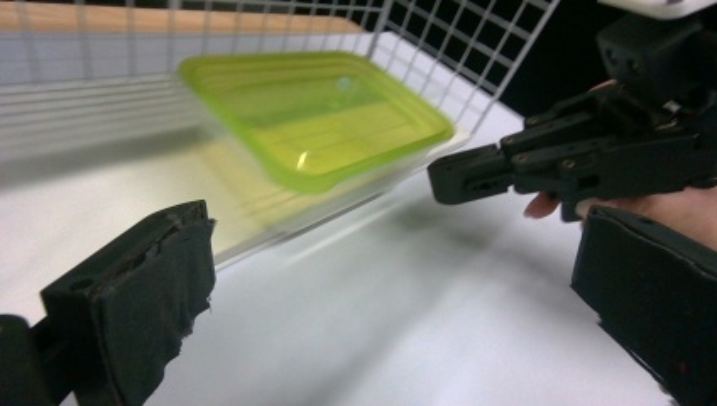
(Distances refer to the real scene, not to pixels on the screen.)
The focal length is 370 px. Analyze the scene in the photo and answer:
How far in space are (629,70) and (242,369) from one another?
226 mm

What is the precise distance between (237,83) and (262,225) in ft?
0.29

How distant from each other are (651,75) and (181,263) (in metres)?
0.20

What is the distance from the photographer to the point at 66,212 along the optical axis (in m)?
0.16

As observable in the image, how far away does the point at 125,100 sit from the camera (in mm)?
229

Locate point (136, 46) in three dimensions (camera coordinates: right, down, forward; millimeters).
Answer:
(-146, -103, 239)

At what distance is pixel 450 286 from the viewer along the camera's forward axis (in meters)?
0.23

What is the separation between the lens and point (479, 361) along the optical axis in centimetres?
20.0

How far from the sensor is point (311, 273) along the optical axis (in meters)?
0.20

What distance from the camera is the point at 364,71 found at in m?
0.27

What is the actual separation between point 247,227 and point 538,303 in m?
0.20

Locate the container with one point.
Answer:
(313,115)

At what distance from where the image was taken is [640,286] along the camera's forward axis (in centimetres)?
7.2

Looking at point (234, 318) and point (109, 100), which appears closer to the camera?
point (234, 318)

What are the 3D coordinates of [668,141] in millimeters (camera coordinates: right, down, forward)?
(135, -27, 158)

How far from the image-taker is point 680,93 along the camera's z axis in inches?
6.29

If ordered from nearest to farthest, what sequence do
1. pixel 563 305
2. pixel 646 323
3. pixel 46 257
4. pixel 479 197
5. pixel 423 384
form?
pixel 646 323 → pixel 46 257 → pixel 423 384 → pixel 479 197 → pixel 563 305

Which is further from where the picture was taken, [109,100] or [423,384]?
[109,100]
